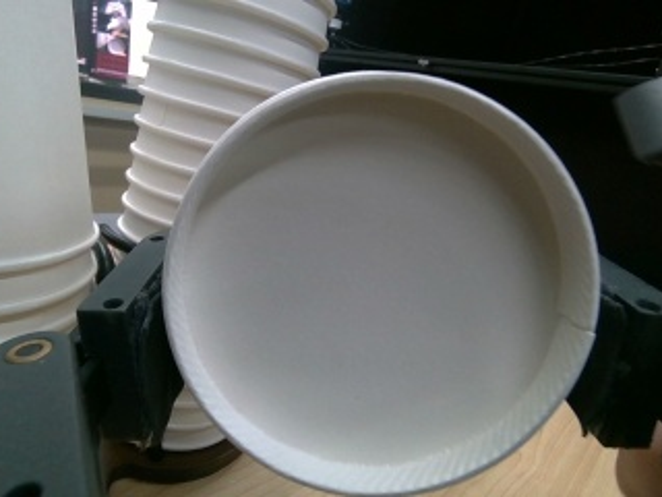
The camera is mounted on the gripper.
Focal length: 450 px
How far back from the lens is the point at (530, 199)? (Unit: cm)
approximately 8 cm
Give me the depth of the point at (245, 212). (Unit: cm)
approximately 7 cm
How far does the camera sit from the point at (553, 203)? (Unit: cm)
approximately 8 cm
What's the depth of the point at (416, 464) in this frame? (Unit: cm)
approximately 8 cm
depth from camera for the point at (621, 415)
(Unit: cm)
approximately 8 cm
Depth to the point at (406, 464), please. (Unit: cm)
approximately 8 cm
